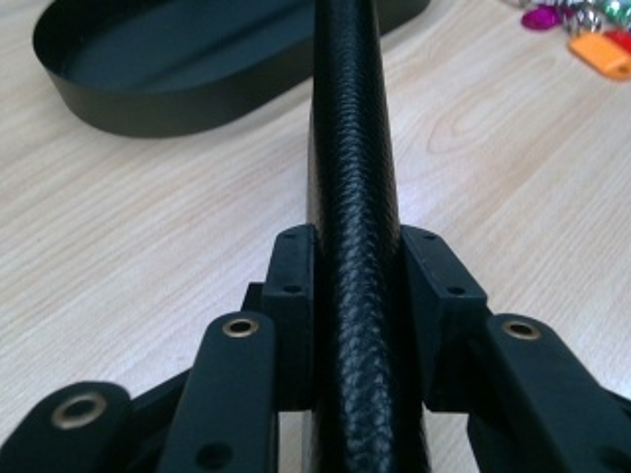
Depth-wise, of pixel x=351, y=385 and pixel x=105, y=26, the nearer is pixel x=351, y=385.
Seen from the camera, of pixel x=330, y=170 and pixel x=458, y=221 the further one is pixel x=458, y=221.
The camera is separated from the case at x=350, y=178 by 4.2 inches.
Pixel x=204, y=107 appears at a camera distance of 9.0 inches.
Straight-line distance, pixel x=330, y=170 to the case at x=350, y=178: 0.3 inches.
From the viewpoint of this photo, pixel x=129, y=150 is 9.2 inches away.
